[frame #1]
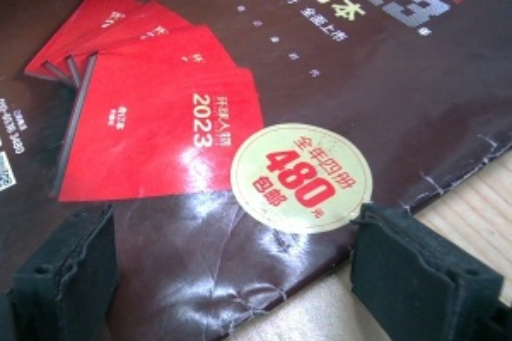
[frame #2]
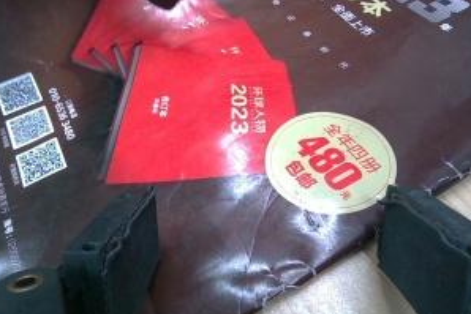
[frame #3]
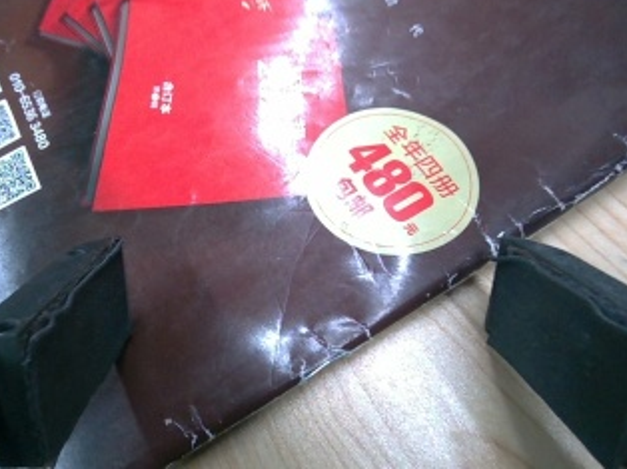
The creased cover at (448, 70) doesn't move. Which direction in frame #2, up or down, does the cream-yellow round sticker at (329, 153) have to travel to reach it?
up
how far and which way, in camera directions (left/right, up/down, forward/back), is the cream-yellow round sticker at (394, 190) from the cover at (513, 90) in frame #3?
left 3.2 cm / down 2.5 cm / back 0.9 cm
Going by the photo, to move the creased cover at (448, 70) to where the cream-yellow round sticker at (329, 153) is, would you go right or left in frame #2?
left
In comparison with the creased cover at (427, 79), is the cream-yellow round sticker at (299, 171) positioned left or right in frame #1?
left
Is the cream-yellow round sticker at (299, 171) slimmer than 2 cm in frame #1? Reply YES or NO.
NO
